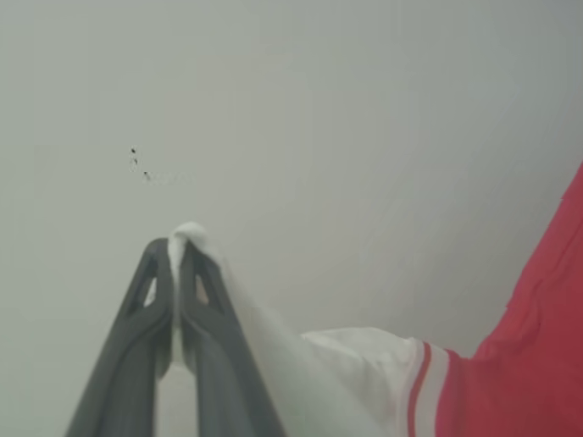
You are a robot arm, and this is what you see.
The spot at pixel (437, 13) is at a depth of 0.553 meters.
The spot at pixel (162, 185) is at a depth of 0.427 meters.
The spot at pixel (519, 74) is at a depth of 0.573 meters.
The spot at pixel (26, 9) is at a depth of 0.407 meters.
